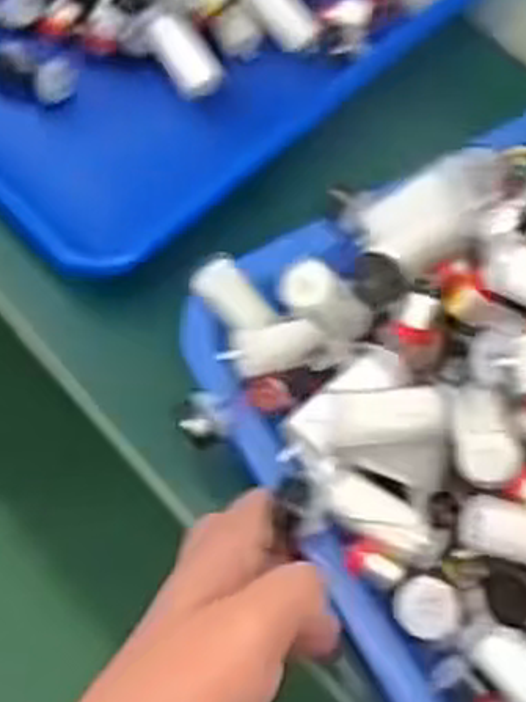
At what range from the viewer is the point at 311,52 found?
0.616 m

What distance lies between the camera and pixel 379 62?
0.613 m

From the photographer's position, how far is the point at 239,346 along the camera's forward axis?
0.492m

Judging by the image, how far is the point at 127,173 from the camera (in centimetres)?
60.7

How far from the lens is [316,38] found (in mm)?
612

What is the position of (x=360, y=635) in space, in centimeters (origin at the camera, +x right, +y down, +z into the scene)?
(3.8, 11.0, 46.4)

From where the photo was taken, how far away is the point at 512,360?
41.2cm

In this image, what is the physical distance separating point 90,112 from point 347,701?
0.332 metres

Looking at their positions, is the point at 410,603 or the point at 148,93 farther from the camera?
the point at 148,93

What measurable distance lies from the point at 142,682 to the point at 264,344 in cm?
15.6

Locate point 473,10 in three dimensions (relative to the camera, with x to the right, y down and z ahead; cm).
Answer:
(11.5, -18.6, 63.1)

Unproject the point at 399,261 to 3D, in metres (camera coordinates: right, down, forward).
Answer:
(0.055, -0.036, 0.471)

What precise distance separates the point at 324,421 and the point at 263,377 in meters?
0.061

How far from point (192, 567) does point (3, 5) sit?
0.351m

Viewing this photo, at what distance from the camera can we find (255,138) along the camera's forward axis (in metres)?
0.614

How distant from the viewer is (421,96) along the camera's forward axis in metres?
0.630

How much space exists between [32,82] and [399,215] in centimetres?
23.2

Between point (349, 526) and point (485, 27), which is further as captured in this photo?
point (485, 27)

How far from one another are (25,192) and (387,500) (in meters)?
0.247

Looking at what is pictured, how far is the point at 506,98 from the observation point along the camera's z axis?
63.5 cm
